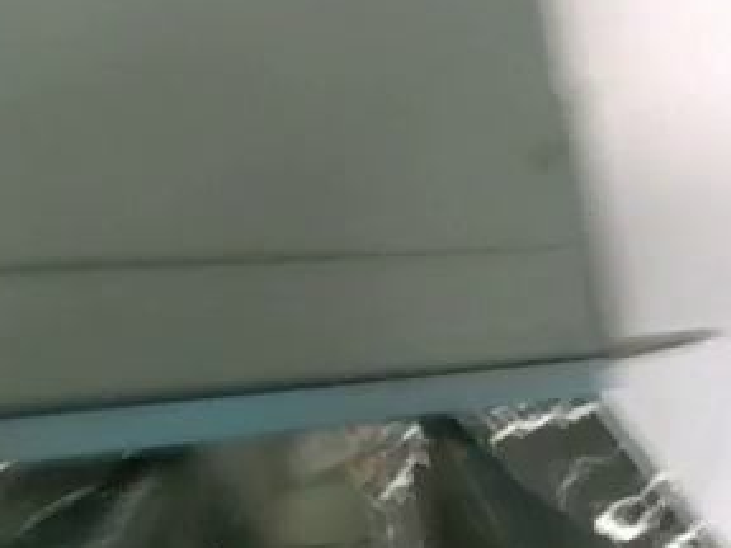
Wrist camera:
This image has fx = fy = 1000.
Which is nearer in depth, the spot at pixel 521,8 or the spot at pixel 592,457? The spot at pixel 521,8.
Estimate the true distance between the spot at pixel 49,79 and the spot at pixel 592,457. Roughly 42.8cm.
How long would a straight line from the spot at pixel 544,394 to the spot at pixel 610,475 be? Roughly 38.0cm.
